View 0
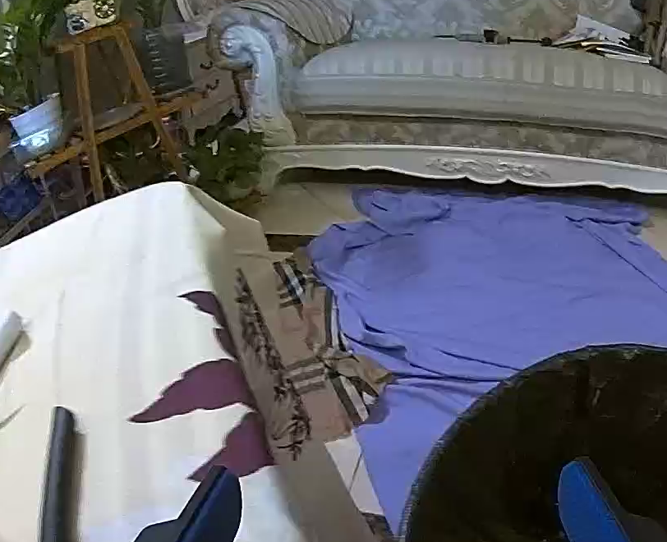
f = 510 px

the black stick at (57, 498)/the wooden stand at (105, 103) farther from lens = wooden stand
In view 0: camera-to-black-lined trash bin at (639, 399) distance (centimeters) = 26.8
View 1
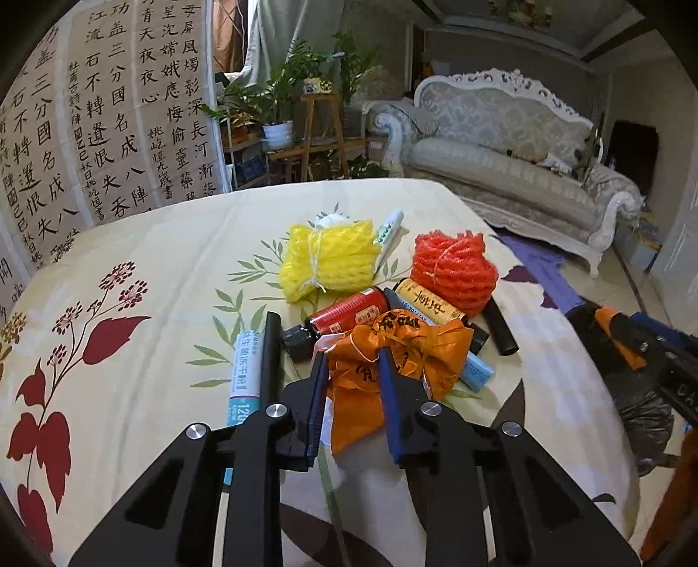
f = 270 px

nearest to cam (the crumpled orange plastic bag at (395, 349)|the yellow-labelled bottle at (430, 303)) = crumpled orange plastic bag
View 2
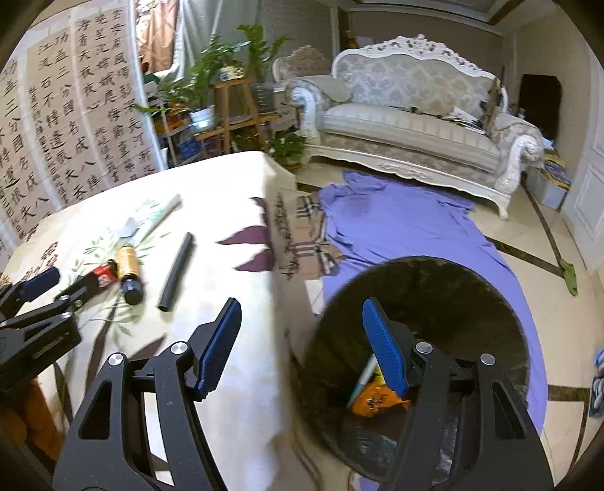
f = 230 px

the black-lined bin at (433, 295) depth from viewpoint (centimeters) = 29.0
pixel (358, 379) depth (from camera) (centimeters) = 27.9
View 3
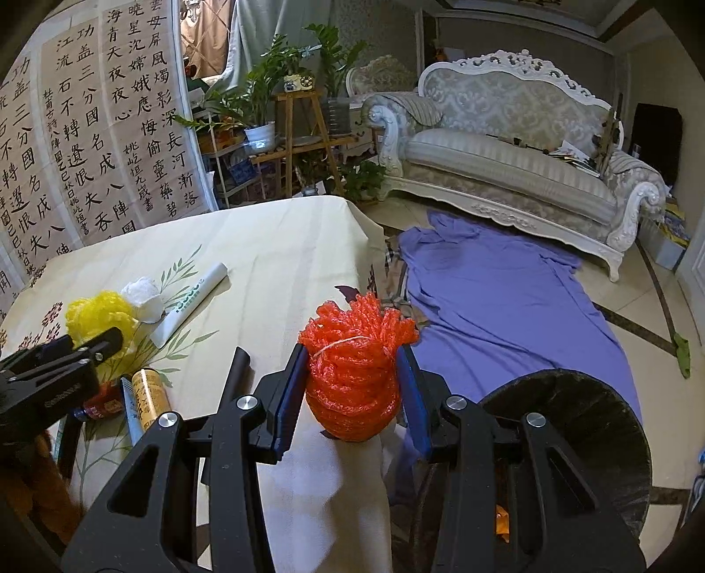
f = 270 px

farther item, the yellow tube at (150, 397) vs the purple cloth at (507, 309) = purple cloth
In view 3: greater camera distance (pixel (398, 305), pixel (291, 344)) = pixel (398, 305)
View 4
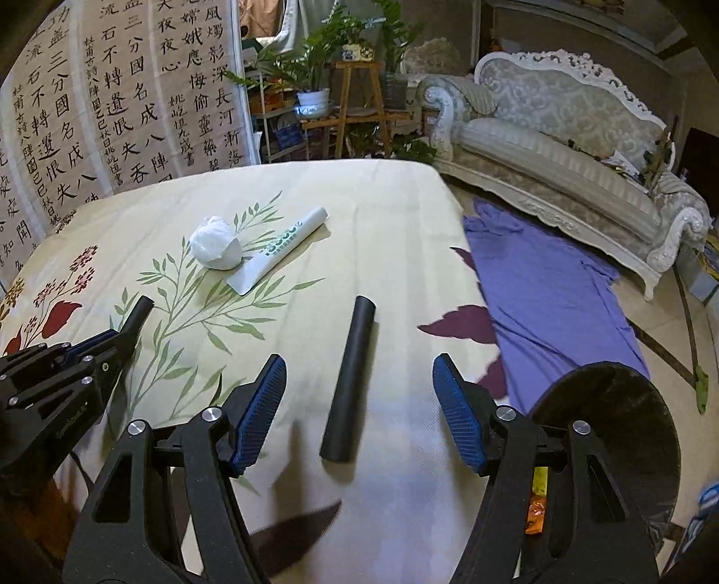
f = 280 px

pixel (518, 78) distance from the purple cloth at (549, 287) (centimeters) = 155.4
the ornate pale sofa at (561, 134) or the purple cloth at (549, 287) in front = purple cloth
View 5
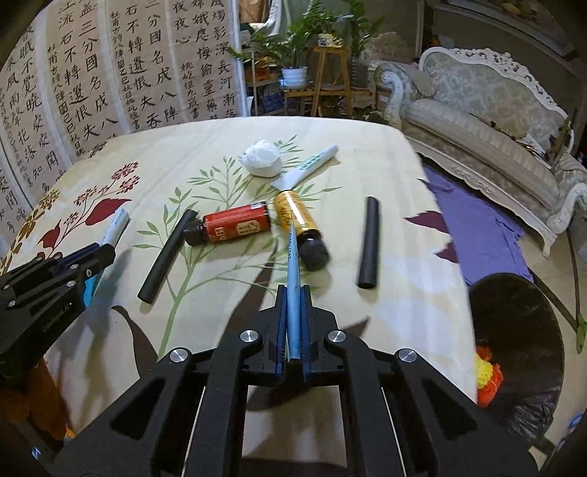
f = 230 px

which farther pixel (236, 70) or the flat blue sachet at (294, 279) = pixel (236, 70)
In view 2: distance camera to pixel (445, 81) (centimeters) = 131.4
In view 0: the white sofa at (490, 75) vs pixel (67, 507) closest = pixel (67, 507)
